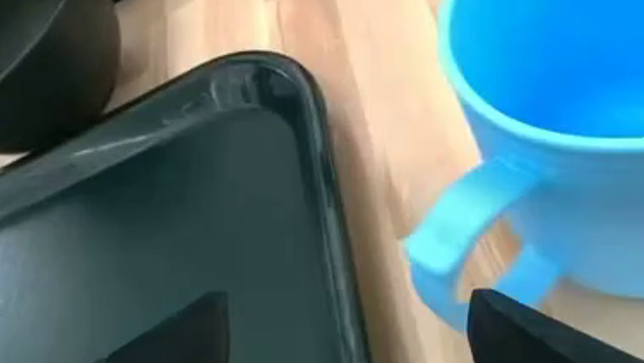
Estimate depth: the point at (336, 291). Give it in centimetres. 19.5 cm
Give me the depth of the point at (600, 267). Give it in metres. 0.147 m
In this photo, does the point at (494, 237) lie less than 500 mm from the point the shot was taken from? yes
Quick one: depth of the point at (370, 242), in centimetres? 22.2 cm
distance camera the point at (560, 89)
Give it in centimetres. 18.2 cm
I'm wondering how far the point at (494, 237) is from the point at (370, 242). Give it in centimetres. 4.8 cm
